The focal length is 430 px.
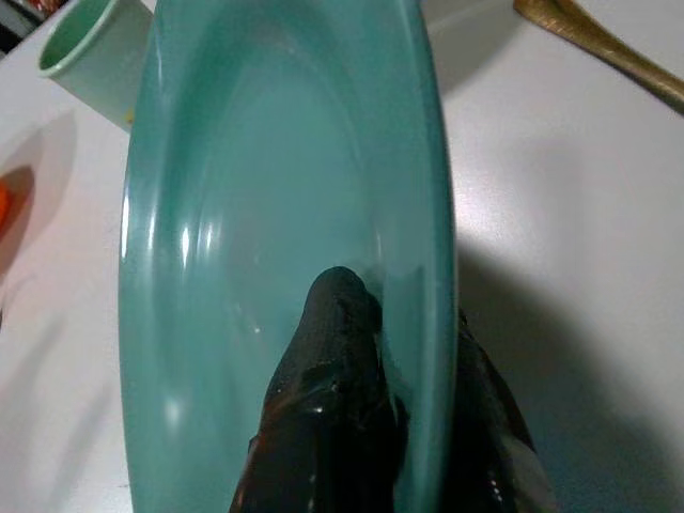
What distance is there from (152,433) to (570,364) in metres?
0.164

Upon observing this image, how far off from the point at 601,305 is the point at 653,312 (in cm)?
1.3

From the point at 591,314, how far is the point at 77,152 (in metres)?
0.401

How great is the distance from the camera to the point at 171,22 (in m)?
0.149

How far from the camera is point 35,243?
344 mm

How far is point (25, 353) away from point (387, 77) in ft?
1.065

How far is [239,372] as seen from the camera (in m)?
0.160

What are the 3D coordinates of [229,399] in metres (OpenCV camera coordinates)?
(-0.043, 0.056, 0.166)

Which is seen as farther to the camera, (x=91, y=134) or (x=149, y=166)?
(x=91, y=134)

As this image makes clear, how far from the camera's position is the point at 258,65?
0.134 metres

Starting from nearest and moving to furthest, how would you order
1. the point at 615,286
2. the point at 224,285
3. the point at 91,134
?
the point at 615,286
the point at 224,285
the point at 91,134

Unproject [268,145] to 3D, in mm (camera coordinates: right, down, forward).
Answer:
(-23, -34, 140)

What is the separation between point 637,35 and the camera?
0.511 feet

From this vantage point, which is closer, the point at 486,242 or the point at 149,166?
the point at 486,242

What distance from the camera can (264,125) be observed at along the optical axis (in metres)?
0.141

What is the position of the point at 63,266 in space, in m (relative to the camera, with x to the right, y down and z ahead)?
(-0.198, 0.010, 0.309)

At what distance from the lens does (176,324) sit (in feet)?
0.646

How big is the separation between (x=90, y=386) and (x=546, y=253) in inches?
8.92

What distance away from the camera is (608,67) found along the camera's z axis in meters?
0.157

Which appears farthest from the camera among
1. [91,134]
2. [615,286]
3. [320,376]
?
[91,134]

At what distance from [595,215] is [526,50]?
0.268 feet

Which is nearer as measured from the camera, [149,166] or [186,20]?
[186,20]

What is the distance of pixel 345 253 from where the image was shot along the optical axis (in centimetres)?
10.5
